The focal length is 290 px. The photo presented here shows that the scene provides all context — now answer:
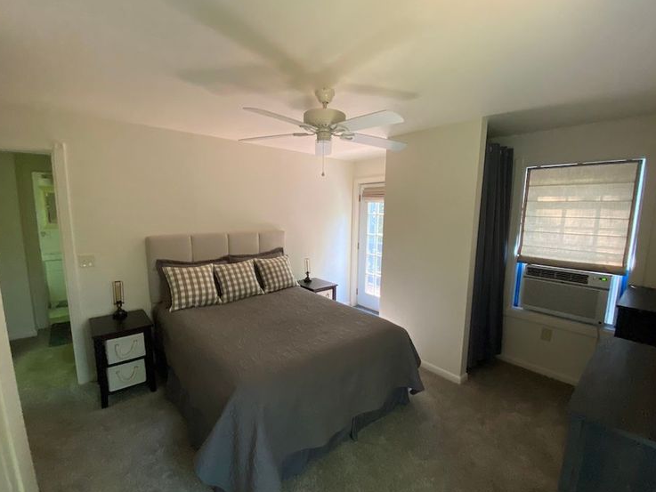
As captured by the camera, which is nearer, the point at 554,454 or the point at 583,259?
the point at 554,454

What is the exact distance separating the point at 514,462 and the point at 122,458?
2504 mm

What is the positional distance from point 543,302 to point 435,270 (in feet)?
3.53

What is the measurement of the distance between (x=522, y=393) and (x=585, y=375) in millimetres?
1619

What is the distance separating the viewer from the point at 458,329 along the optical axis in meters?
2.65

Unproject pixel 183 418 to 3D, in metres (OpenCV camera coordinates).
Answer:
(-1.08, 1.30, 2.20)

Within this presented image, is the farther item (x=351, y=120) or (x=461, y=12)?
(x=351, y=120)

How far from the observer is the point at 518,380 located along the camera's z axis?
2756 millimetres

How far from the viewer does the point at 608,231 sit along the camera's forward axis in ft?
8.16

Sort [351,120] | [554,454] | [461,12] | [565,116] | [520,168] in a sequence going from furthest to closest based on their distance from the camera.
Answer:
[520,168] > [565,116] > [554,454] > [351,120] > [461,12]

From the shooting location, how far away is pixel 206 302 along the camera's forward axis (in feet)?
8.92

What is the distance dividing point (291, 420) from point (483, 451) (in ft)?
4.42

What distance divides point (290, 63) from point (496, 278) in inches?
104

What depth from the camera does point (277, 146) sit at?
3.59 m

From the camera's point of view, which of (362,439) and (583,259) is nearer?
(362,439)

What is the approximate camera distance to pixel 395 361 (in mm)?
2223

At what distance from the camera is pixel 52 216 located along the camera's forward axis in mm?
4100

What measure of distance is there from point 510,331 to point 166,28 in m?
3.63

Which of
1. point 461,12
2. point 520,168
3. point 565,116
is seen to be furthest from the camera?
point 520,168

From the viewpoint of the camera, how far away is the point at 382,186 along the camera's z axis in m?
4.24

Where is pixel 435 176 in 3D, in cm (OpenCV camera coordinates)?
(100, -64, 273)

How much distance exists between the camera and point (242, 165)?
3442mm

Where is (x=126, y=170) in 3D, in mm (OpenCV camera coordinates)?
(-1834, -687, 2737)
